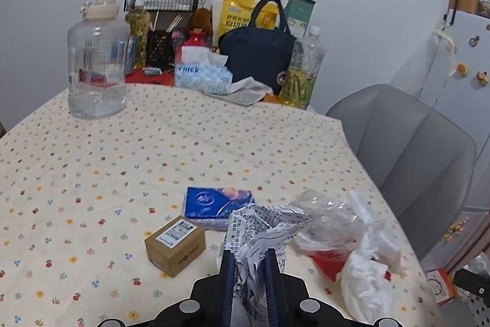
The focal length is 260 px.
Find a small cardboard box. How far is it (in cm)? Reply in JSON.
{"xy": [175, 244], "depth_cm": 20.4}
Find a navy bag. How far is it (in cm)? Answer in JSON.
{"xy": [257, 53], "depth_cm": 64.6}
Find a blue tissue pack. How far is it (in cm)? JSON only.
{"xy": [208, 208], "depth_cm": 25.9}
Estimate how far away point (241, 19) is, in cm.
72.0
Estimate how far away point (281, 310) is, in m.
0.076
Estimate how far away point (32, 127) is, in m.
0.336
